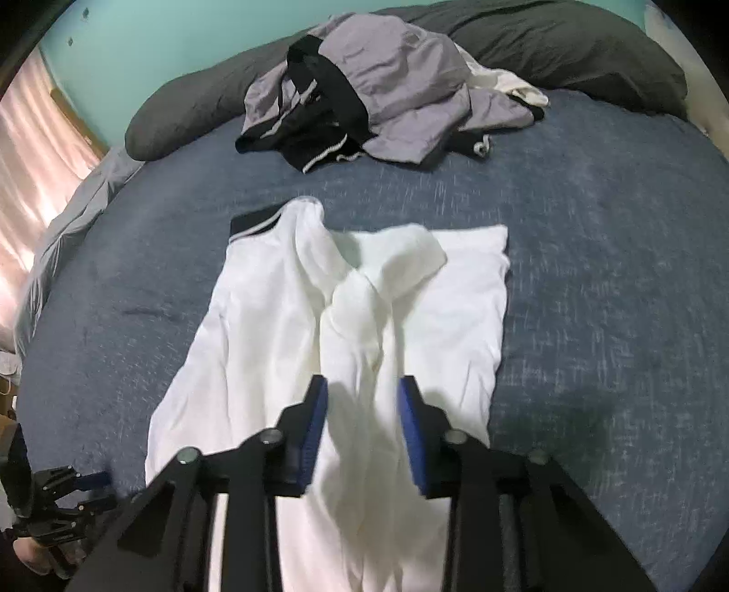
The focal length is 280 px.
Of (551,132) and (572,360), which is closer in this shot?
(572,360)

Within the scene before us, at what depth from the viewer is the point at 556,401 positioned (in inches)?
5.24

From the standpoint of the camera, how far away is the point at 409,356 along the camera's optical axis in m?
0.164

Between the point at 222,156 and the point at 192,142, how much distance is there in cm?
36.9

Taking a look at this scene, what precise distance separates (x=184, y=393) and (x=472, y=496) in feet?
0.641

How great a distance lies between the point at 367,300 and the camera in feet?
0.540

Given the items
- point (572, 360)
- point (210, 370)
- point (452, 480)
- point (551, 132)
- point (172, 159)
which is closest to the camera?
point (452, 480)

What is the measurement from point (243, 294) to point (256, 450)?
141mm

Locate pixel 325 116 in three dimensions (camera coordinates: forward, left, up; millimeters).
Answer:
(317, 51, 270)

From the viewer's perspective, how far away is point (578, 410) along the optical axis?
4.92 inches

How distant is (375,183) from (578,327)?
0.238 m

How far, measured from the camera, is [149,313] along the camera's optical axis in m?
0.273

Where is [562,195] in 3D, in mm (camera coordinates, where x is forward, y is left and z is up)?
(212, -203, 118)

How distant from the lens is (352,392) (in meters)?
0.142

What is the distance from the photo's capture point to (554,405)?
13.2 cm

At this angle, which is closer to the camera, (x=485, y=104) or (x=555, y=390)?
(x=555, y=390)

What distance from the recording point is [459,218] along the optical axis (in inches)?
8.98
